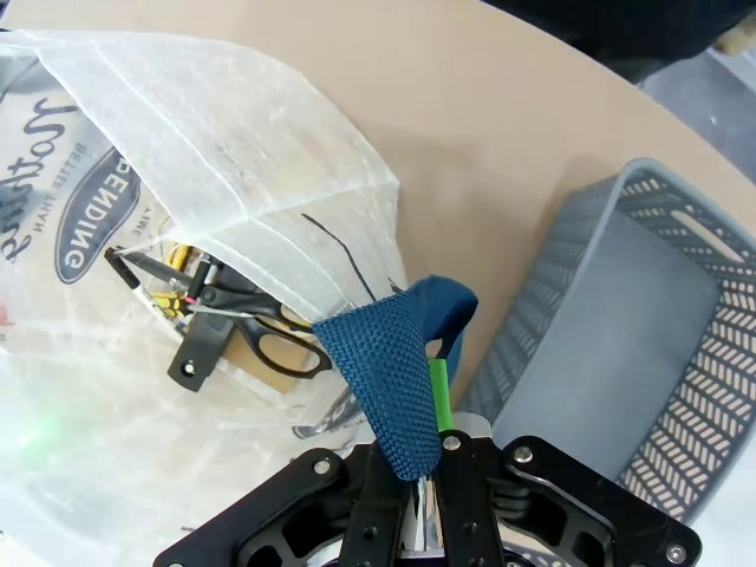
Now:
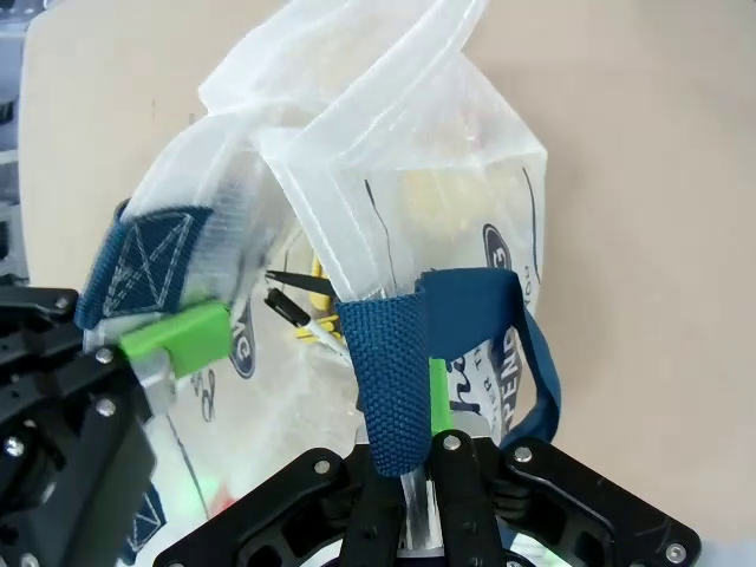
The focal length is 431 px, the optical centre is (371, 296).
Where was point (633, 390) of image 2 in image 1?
hidden
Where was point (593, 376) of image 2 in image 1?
hidden
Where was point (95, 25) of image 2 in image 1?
out of view
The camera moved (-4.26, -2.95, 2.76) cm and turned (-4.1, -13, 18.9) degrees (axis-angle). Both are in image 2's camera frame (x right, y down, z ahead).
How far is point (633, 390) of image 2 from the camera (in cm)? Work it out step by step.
In image 1: hidden, so can't triangulate
Estimated depth ≈ 33.5 cm
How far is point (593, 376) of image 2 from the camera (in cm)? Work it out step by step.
In image 1: hidden, so can't triangulate
Estimated depth ≈ 34.4 cm
